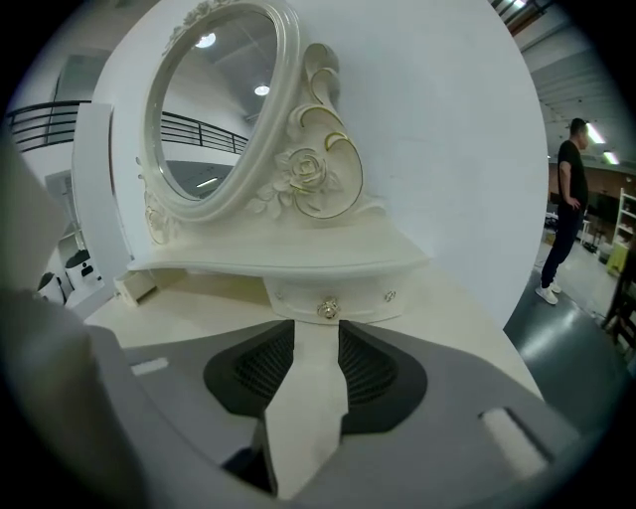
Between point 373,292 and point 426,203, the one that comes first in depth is point 373,292.
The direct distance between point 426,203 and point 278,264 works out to 0.26 metres.
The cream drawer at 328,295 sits 0.16 metres from the camera.
